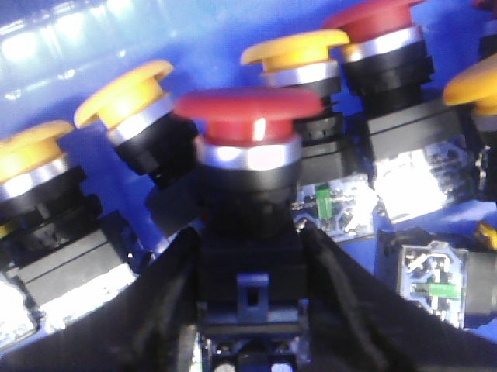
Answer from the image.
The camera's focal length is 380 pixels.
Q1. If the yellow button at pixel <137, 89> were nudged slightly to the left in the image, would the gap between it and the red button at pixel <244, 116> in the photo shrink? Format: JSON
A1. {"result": "no"}

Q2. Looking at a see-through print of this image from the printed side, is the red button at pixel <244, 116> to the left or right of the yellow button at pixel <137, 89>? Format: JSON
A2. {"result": "right"}

